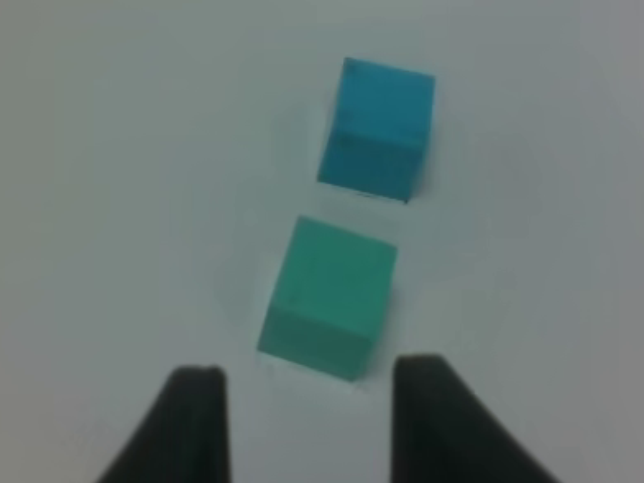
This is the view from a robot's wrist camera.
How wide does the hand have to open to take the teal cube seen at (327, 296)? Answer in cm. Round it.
4
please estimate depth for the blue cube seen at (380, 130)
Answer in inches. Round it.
16
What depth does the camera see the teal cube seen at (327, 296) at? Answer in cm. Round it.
36
